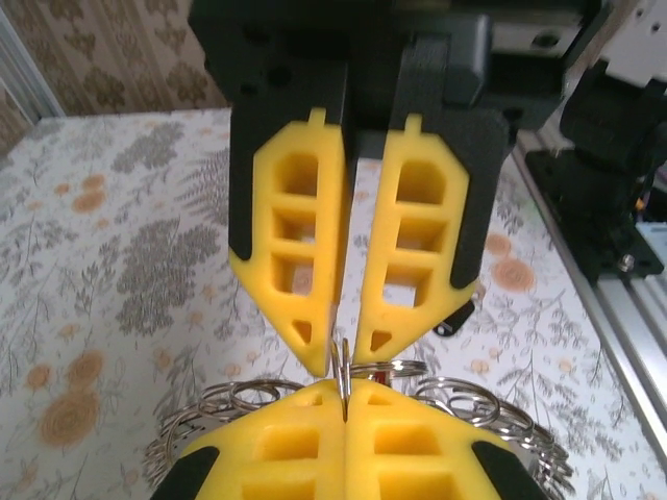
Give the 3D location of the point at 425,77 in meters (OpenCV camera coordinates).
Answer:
(0.020, -0.038, 0.090)

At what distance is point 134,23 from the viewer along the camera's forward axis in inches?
23.53

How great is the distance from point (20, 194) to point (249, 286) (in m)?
0.578

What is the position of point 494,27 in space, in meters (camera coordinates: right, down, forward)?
(0.038, -0.054, 0.097)

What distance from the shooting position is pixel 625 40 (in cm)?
31.5

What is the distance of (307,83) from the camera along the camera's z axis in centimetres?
9.6

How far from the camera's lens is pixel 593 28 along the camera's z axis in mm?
95

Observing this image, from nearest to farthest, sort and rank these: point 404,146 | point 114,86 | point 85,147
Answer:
point 404,146 < point 85,147 < point 114,86

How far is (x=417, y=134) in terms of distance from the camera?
0.091 meters

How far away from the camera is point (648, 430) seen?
11.31 inches

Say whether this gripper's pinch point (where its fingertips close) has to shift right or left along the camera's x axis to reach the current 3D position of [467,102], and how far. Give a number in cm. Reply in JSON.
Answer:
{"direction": "right", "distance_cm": 2.7}

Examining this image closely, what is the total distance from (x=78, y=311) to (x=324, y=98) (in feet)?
1.295

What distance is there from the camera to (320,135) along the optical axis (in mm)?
95

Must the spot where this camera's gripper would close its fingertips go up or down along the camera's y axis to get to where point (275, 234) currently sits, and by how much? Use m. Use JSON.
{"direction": "up", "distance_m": 0.038}

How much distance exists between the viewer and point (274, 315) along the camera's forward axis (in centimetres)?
10.1

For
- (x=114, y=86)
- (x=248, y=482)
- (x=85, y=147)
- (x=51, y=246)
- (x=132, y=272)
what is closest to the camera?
(x=248, y=482)

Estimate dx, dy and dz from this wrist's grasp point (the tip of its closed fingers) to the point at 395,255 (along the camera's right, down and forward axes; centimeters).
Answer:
(1.2, -3.3, 0.1)

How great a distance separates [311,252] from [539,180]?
0.453 meters

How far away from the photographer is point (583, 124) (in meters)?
0.357

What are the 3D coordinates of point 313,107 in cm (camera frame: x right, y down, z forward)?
(-0.6, -3.4, 9.5)

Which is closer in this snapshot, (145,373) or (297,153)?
(297,153)

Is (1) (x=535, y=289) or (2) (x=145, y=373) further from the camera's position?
(1) (x=535, y=289)

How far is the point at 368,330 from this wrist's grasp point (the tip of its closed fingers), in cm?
1.7

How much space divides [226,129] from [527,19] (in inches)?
21.95

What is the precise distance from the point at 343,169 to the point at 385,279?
30mm

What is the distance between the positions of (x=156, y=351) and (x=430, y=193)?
329mm

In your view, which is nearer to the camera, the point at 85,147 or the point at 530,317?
the point at 530,317
